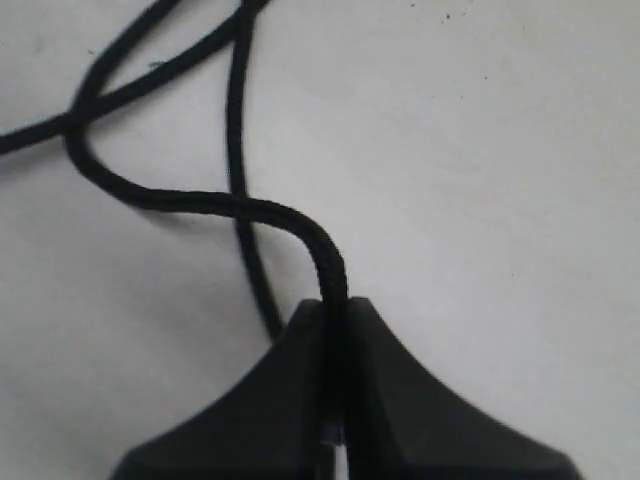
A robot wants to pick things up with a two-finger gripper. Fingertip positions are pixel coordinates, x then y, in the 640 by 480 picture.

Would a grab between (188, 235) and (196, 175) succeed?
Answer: Yes

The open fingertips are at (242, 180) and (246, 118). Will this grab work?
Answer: No

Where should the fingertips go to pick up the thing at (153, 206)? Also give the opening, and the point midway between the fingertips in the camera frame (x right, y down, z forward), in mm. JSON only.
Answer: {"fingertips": [[174, 239], [181, 167]], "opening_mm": 27, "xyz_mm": [-53, -7, 186]}

